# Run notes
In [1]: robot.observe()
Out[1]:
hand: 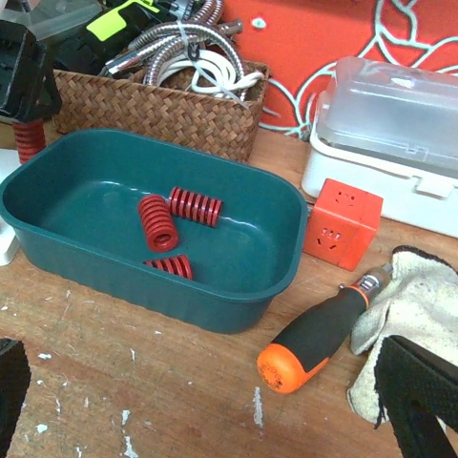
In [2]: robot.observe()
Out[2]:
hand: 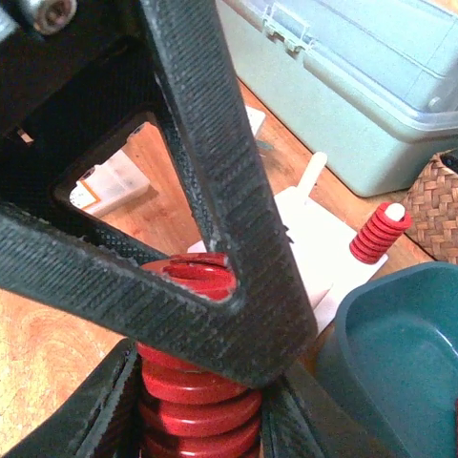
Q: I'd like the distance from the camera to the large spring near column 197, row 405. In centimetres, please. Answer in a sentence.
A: From where the picture was taken, the large spring near column 197, row 405 is about 7.4 centimetres away.
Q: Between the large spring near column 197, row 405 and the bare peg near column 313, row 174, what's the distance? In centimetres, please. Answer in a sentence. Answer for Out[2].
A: The direct distance between the large spring near column 197, row 405 and the bare peg near column 313, row 174 works out to 30.7 centimetres.
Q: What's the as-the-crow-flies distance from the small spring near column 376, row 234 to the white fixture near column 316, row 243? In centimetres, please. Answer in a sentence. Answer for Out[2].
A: Measured point to point, the small spring near column 376, row 234 and the white fixture near column 316, row 243 are 5.3 centimetres apart.
